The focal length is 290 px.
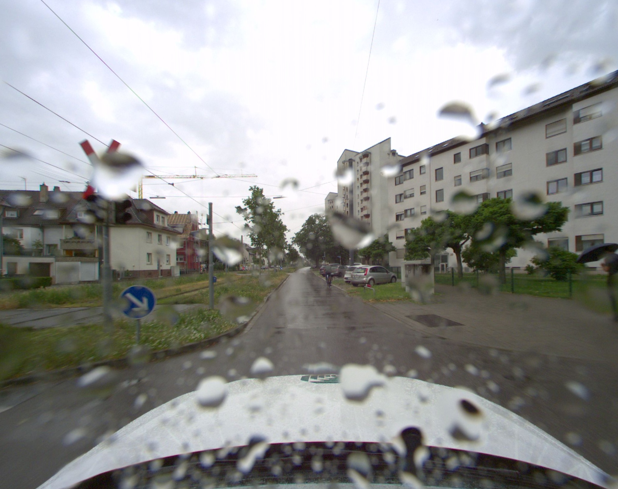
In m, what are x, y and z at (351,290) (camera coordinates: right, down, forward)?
(2.52, 2.64, 16.64)

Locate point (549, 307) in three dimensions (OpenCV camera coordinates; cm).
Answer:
(748, 192, 864)

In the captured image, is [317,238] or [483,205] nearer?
[483,205]

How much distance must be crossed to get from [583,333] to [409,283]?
8620 mm

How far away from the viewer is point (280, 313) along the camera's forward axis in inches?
360

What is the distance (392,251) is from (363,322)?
39415mm

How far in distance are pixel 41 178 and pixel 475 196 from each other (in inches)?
1510

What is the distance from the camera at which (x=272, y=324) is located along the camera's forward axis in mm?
7516

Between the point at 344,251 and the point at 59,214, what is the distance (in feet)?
179

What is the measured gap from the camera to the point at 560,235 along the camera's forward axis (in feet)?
87.8

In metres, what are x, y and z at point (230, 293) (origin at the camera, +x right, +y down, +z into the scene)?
(-3.37, 2.11, 12.86)

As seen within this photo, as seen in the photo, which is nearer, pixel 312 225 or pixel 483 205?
pixel 483 205

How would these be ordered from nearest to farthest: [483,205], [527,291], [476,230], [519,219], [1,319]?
[1,319] < [527,291] < [519,219] < [483,205] < [476,230]

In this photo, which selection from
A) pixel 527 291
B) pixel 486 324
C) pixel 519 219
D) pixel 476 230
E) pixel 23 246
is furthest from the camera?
pixel 23 246

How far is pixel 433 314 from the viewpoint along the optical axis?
8.32m

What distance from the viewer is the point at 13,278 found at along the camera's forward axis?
20.8m

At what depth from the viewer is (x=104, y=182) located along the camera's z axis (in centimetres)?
625

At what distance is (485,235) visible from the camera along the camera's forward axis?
16.5 metres

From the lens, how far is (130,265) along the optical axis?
120 ft

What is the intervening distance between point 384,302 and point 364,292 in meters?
2.92

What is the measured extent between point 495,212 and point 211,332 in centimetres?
1464

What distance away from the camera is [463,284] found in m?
16.7

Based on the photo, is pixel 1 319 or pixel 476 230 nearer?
pixel 1 319
